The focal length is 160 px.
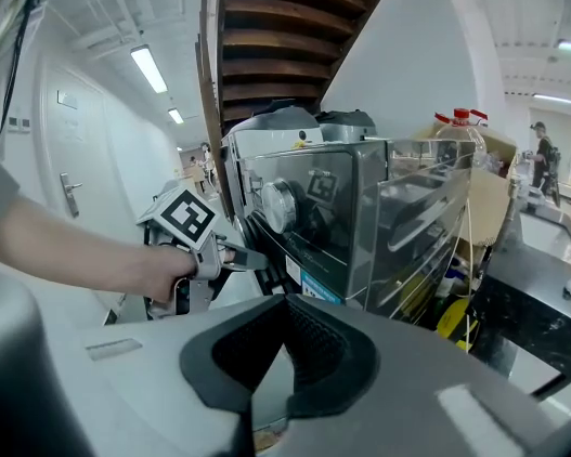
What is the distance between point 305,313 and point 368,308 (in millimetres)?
133

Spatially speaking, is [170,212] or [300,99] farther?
[300,99]

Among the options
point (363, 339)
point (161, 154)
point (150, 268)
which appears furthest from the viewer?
point (161, 154)

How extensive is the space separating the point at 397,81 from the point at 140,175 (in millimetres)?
3379

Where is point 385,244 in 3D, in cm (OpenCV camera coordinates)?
(9.3, 1.6, 13.9)

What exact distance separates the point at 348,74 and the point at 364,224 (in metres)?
1.808

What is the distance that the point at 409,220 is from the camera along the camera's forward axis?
0.481 ft

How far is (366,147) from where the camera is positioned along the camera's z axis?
0.096 meters

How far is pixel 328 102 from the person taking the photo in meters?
1.468

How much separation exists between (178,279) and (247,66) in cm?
162.6

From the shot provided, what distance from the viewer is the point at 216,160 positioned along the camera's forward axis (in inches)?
63.92

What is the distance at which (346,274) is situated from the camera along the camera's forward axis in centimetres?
13.6

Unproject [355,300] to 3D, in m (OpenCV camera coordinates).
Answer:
(0.071, 0.074, 0.152)

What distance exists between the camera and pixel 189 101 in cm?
265.7

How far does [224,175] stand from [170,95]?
8.199ft

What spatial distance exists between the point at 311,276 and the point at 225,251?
0.121 m

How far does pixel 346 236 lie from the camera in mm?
124

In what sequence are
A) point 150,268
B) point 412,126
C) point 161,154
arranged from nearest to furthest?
point 150,268, point 412,126, point 161,154

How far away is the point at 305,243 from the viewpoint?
0.180 metres

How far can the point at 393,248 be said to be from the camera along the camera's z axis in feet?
0.493

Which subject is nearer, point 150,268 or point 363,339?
point 363,339

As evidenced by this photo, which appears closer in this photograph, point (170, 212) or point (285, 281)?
point (170, 212)

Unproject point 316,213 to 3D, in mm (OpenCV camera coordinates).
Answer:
(28, -13, 146)
